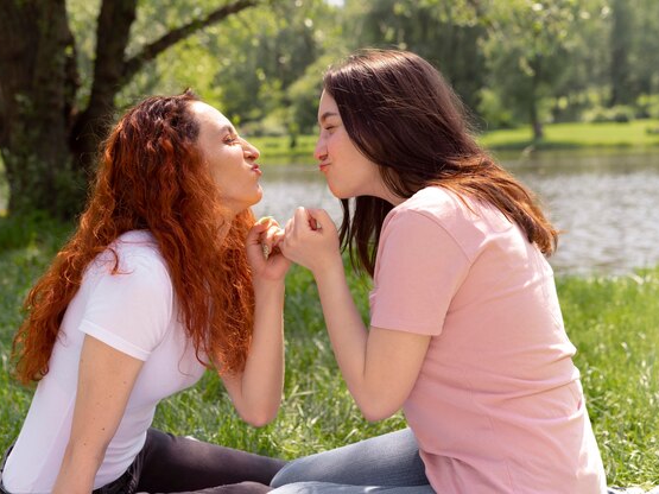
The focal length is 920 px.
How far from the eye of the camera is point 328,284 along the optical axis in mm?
2330

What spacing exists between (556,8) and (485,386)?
818cm

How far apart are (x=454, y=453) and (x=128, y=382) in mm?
773

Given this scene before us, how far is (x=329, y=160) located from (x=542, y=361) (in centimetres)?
76

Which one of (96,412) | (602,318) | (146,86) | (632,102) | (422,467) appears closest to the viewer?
(96,412)

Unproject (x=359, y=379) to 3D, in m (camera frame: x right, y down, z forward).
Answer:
(0.07, 0.31, 2.16)

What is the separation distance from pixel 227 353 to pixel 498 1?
7.94 meters

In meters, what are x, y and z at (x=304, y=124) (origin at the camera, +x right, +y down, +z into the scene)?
(-0.88, -4.31, 32.33)

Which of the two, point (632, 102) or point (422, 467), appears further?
point (632, 102)

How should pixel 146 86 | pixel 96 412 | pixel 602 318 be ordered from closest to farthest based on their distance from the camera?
pixel 96 412 < pixel 602 318 < pixel 146 86

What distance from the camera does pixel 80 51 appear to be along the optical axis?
12424mm

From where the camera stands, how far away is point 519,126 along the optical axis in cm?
4296

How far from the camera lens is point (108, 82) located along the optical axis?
928 cm

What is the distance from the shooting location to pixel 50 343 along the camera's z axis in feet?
7.67

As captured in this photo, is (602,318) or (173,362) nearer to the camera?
(173,362)

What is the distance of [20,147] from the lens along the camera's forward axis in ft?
29.1

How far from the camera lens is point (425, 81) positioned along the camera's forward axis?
2.40 meters

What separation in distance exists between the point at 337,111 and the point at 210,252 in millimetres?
495

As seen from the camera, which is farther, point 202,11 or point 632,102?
point 632,102

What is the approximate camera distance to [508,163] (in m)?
25.9

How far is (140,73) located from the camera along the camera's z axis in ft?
33.3

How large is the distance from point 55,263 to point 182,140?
46cm

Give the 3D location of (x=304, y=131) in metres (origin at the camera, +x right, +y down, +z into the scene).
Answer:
(-0.96, -4.44, 35.33)
